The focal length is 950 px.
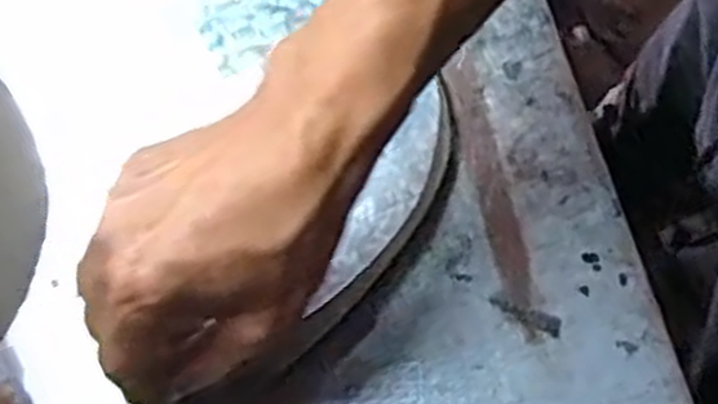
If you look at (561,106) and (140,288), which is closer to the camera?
(140,288)

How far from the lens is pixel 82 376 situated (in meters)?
0.408

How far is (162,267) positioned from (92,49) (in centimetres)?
19.5

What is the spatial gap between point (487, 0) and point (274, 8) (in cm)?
16.1

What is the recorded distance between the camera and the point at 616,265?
1.349 feet

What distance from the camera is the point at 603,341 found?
1.308 feet

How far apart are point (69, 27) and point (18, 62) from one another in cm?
2.9

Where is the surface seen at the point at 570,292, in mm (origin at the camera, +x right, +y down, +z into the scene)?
(92, 39, 409)

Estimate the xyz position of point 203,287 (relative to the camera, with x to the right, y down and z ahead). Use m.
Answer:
(-0.051, 0.028, 0.318)

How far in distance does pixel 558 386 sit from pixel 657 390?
40mm

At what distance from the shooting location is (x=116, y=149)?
0.440m

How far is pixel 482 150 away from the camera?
436 millimetres

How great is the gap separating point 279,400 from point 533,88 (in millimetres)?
185

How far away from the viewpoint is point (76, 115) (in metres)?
0.448

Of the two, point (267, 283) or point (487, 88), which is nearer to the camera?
point (267, 283)

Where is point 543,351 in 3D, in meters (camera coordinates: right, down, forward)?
(0.078, 0.063, 0.400)

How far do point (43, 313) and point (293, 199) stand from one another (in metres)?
0.157

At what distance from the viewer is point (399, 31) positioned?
31.7 centimetres

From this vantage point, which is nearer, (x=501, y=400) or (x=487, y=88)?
(x=501, y=400)

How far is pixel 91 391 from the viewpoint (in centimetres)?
40.6

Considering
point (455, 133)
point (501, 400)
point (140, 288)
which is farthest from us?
point (455, 133)

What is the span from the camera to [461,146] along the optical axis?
43.6 cm

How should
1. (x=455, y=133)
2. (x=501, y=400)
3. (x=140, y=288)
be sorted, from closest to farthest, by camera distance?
(x=140, y=288) → (x=501, y=400) → (x=455, y=133)
